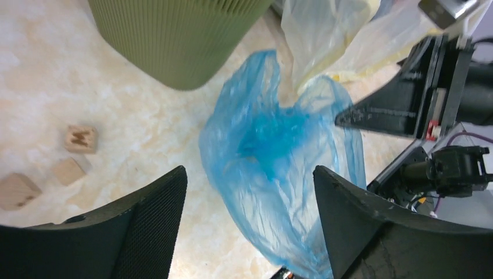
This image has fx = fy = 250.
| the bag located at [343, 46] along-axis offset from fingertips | 10.0 inches |
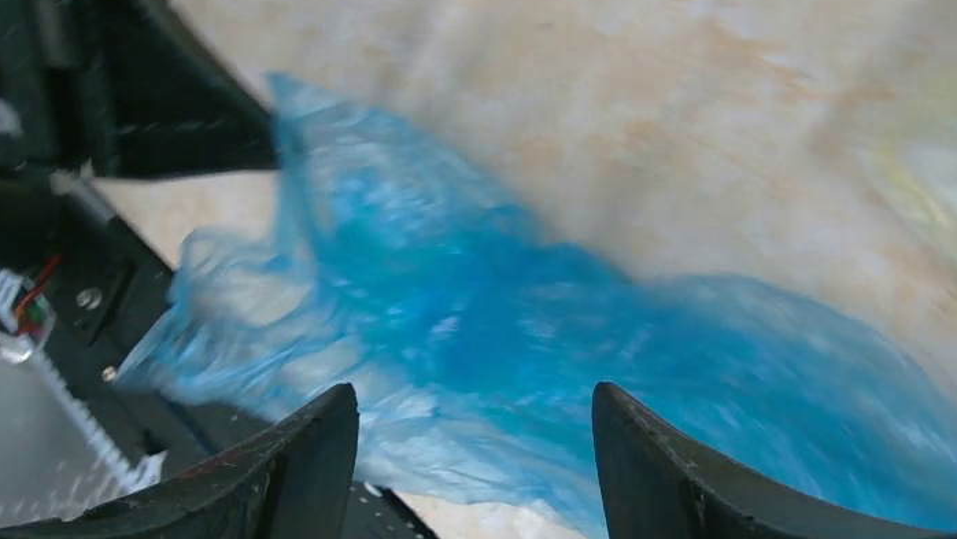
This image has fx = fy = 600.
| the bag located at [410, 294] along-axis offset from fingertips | 4.0 inches |
